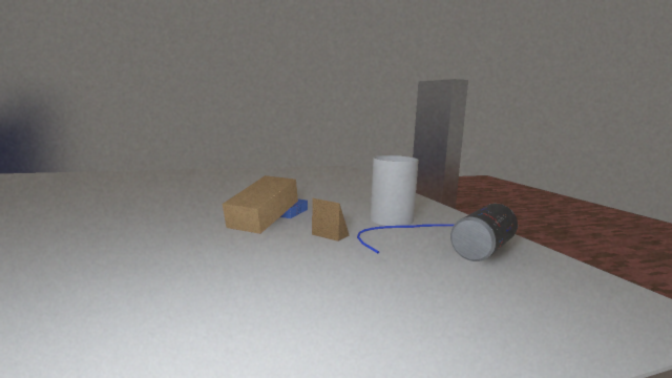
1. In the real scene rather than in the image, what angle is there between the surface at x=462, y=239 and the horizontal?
90°
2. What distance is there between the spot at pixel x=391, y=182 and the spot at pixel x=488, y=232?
21.3 cm
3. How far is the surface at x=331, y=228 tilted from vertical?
0°
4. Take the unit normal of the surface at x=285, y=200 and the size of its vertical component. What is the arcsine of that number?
0°
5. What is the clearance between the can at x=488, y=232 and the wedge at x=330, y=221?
16.7 cm
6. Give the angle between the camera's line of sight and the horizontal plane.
12°
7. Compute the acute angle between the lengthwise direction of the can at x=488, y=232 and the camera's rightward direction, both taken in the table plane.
51°
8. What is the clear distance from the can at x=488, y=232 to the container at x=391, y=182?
11.8 cm
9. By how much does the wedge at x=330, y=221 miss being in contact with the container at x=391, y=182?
9.2 cm
